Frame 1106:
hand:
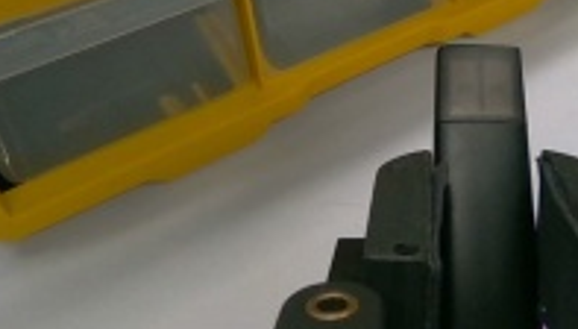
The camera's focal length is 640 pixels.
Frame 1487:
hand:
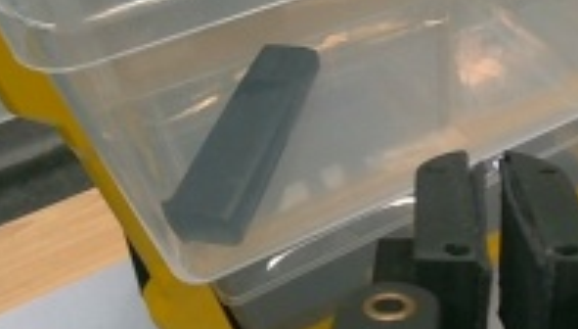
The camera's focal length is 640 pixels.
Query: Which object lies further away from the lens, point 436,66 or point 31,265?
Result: point 31,265
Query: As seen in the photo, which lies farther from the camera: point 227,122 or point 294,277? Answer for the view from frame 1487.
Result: point 294,277
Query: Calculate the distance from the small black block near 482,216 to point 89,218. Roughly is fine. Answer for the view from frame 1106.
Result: about 25 cm
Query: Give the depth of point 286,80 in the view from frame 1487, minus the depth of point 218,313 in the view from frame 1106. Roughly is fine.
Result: -16 cm
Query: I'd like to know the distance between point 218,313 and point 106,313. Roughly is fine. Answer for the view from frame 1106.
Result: about 5 cm
